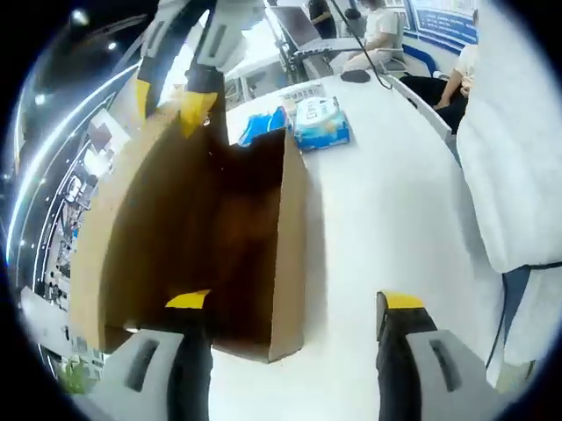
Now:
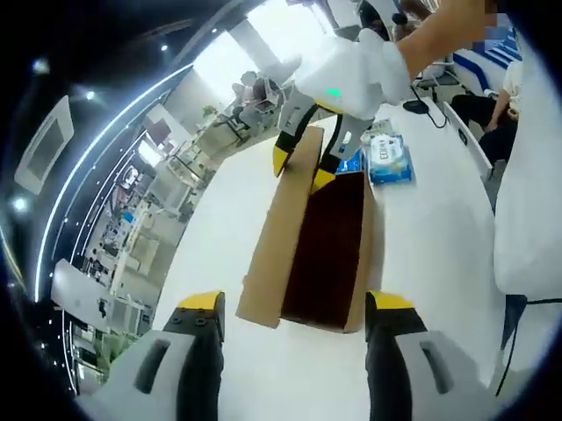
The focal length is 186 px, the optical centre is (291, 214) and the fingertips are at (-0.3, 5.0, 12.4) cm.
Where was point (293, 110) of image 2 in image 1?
[158, 27]
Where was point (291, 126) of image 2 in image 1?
[153, 47]
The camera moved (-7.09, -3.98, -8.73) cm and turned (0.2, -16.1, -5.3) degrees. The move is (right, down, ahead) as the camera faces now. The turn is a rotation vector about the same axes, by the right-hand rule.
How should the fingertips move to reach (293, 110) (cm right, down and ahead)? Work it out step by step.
Match in image 1: (158, 27)
Lens distortion: too large to triangulate
Estimated depth ≈ 18.0 cm
Right of the camera ≈ 0.3 cm
Down from the camera ≈ -11.2 cm
Offset = (right, down, depth) − fingertips = (0.3, -11.2, 18.0) − (-0.3, 5.0, 12.4) = (0.6, -16.2, 5.6) cm
Is that point where the fingertips would close? no
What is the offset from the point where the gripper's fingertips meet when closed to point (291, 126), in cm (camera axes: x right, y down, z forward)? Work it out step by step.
Match in image 1: (153, 47)
Lens distortion: too large to triangulate
Estimated depth ≈ 19.3 cm
Right of the camera ≈ 0.0 cm
Down from the camera ≈ -9.9 cm
Offset = (right, down, depth) − fingertips = (0.0, -9.9, 19.3) − (-0.3, 5.0, 12.4) = (0.3, -14.9, 6.9) cm
Is that point where the fingertips would close? no
